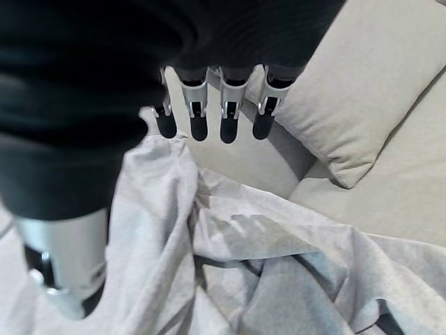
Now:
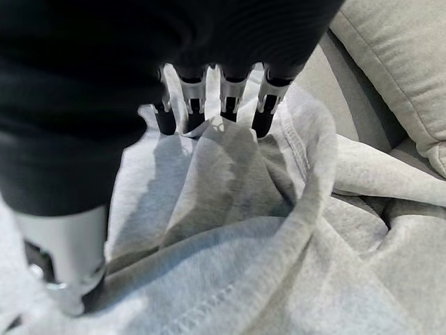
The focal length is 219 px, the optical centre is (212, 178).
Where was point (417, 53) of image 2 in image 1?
[292, 101]
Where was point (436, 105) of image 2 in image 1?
[320, 136]
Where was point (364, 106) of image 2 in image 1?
[280, 134]
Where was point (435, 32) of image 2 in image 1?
[300, 83]
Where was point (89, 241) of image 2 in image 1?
on the gripper
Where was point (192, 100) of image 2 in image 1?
on the gripper
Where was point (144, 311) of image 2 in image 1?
out of view
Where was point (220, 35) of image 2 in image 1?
on the gripper
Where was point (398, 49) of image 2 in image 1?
hidden
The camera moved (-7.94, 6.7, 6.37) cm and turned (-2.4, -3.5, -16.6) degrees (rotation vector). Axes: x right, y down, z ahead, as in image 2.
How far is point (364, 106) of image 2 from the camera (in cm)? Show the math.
Same point in image 1: (280, 134)
Lens distortion: small
With the camera's turn undone = (280, 134) rotated by (2.4, 3.5, 16.6) degrees = (307, 147)
Shift in x = 307 - 364 = -57 px
Pixels from centre = 307 - 212 = 95 px
Depth = (focal length * move right - pixels from centre * move ahead) / shift = (219 * (-7.94) - 95 * 6.37) / (-57) = (-1738.86 - 605.15) / (-57) = -2344.01 / (-57) = 41.1 cm
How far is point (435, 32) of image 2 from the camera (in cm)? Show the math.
Same point in image 1: (300, 83)
Lens distortion: too large to triangulate
Estimated depth ~ 25.8 cm
